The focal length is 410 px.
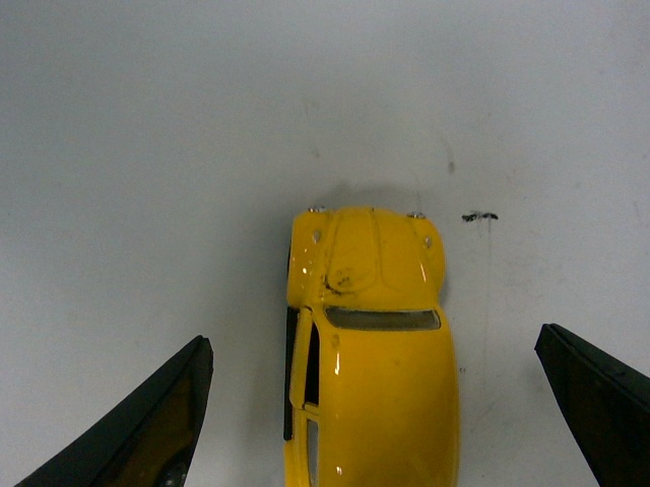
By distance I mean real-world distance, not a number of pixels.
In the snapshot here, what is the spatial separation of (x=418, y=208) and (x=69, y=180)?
119 mm

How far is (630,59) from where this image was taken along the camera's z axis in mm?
184

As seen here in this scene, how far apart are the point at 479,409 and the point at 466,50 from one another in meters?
0.14

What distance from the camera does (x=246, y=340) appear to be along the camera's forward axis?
12.6cm

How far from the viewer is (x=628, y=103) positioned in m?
0.18

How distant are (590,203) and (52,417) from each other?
0.20 m

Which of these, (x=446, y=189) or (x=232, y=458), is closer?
(x=232, y=458)

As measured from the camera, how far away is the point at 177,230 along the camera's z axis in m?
0.13

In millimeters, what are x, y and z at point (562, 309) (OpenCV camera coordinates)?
(86, 22, 146)

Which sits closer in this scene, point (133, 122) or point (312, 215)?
point (312, 215)

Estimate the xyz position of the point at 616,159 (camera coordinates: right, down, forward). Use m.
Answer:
(0.123, -0.037, 0.168)

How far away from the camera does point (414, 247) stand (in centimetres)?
11.5

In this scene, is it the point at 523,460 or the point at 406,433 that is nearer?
the point at 406,433

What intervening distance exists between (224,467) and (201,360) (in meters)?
0.04

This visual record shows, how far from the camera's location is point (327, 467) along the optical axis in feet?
0.29

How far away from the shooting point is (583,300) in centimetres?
14.9

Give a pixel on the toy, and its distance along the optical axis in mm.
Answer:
(371,346), 96 mm

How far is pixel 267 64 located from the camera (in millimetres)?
154
